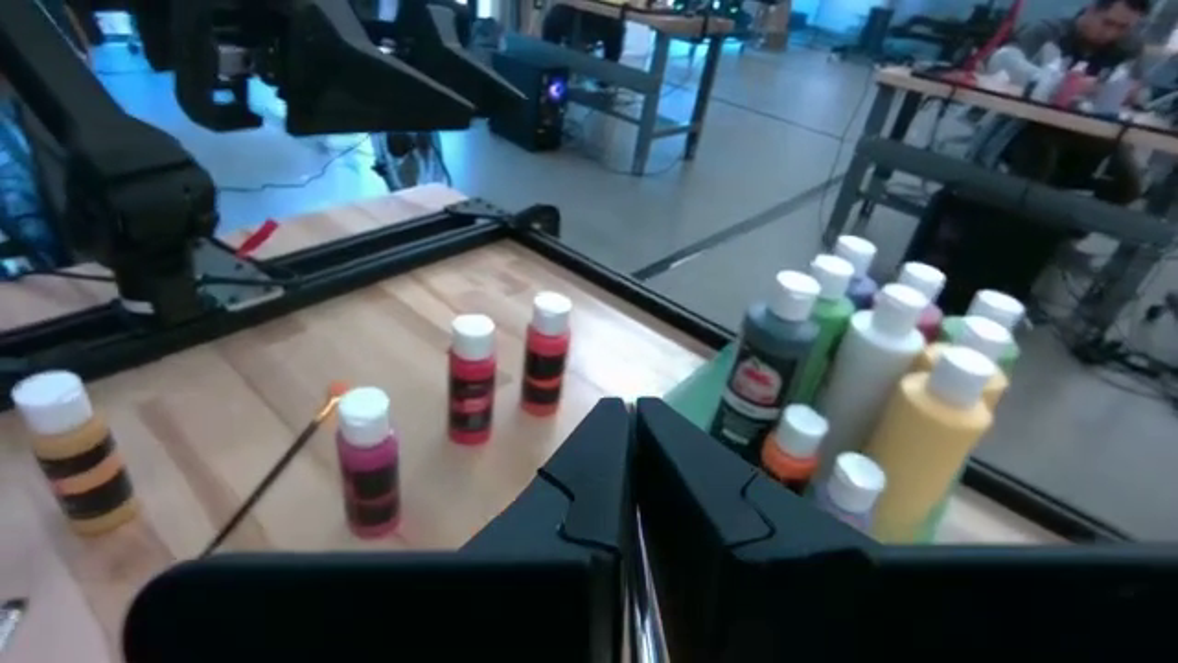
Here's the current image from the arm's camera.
Query: Leave the rightmost of the two items and take the other. Which one gets taken, the yellow-orange bottle at 939,417 or the magenta bottle at 365,441?
Result: The magenta bottle.
Query: Which direction, left or right, in the image should the magenta bottle at 365,441 be carried to place it onto the yellow-orange bottle at 939,417?
Result: Right.
